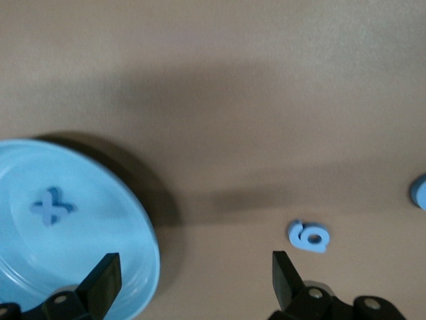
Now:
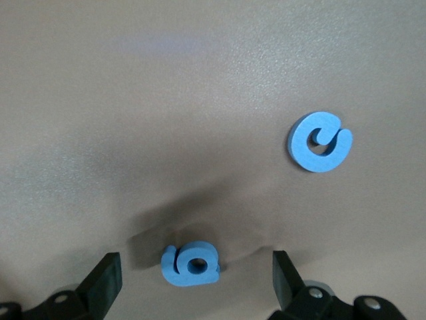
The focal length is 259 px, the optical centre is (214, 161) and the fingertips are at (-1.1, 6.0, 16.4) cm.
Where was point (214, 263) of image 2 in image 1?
[325, 240]
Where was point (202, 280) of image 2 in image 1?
[313, 248]
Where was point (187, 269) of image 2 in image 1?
[307, 239]
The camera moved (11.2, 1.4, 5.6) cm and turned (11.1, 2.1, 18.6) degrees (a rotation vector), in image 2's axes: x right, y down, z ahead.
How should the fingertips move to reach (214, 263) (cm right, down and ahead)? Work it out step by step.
Same point in image 1: (325, 240)
Lens distortion: small
Without the rotation = (325, 240) rotated by (-11.1, -2.1, -18.6) degrees = (350, 254)
Shift in x = 350 - 214 = 136 px
Pixels from centre = 350 - 214 = 136 px
Depth = (focal length × move right - pixels from centre × move ahead) / shift = (259 × 11.2 - 136 × 5.6) / 136 = (2900.8 - 761.6) / 136 = 2139.2 / 136 = 15.7 cm
Right of the camera = (x - centre x) × depth / focal length = (214 - 214) × 15.7 / 259 = 0.0 cm
Down from the camera = (y - centre y) × depth / focal length = (263 - 161) × 15.7 / 259 = 6.2 cm
From the fingertips = (right, down, depth) - fingertips = (0.0, 6.2, 15.7) - (-1.1, 6.0, 16.4) = (1.1, 0.2, -0.7) cm
Would the fingertips close on that exact spot? yes
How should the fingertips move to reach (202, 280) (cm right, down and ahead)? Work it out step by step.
Same point in image 1: (313, 248)
Lens distortion: small
Without the rotation = (313, 248) rotated by (-11.1, -2.1, -18.6) degrees = (341, 267)
Shift in x = 341 - 202 = 139 px
Pixels from centre = 341 - 214 = 127 px
Depth = (focal length × move right - pixels from centre × move ahead) / shift = (259 × 11.2 - 127 × 5.6) / 139 = (2900.8 - 711.2) / 139 = 2189.6 / 139 = 15.8 cm
Right of the camera = (x - centre x) × depth / focal length = (202 - 214) × 15.8 / 259 = -0.7 cm
Down from the camera = (y - centre y) × depth / focal length = (280 - 161) × 15.8 / 259 = 7.3 cm
From the fingertips = (right, down, depth) - fingertips = (-0.7, 7.3, 15.8) - (-1.1, 6.0, 16.4) = (0.4, 1.3, -0.6) cm
Would the fingertips close on that exact spot? maybe
